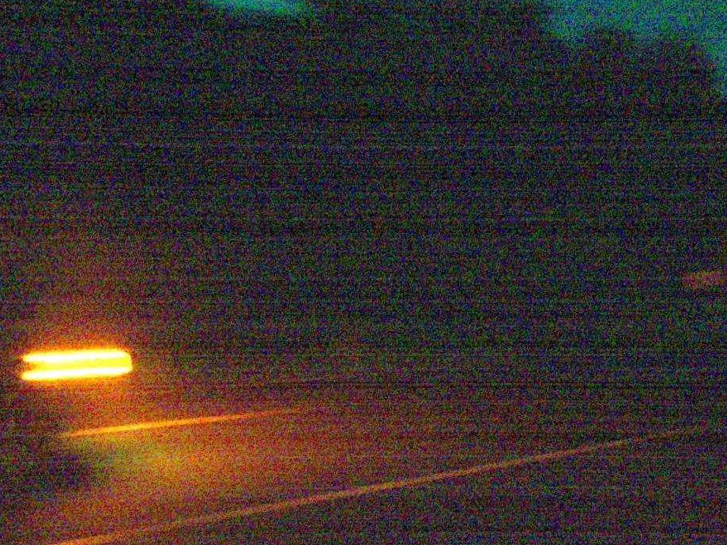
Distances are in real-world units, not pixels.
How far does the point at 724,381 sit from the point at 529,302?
948 centimetres

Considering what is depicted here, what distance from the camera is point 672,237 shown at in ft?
103

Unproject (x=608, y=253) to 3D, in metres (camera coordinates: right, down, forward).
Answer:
(9.31, -0.71, 28.92)

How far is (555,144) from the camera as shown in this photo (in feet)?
103

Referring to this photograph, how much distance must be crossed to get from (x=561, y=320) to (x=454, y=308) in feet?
10.3

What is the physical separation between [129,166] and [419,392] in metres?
12.9

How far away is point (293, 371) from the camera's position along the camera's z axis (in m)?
14.4

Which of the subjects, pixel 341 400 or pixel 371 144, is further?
pixel 371 144

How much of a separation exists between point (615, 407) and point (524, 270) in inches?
610

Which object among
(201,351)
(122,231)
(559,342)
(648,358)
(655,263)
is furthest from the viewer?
(655,263)

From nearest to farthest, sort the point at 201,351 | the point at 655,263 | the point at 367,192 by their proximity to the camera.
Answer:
the point at 201,351
the point at 367,192
the point at 655,263

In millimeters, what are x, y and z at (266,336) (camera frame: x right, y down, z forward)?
(-1839, 1205, 15780)

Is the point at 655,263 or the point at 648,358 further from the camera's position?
the point at 655,263

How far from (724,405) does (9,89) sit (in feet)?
59.7

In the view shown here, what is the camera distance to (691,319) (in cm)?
2182

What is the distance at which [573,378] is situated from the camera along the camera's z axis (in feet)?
42.2

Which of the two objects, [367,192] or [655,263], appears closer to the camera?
[367,192]

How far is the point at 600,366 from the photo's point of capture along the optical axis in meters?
14.9

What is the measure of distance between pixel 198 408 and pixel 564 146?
82.7 ft

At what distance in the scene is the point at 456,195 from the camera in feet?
94.2

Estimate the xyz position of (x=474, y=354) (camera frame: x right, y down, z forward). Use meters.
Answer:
(2.40, 1.69, 16.73)

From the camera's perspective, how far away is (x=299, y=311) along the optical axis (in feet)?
60.8

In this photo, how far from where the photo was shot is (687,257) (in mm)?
31337
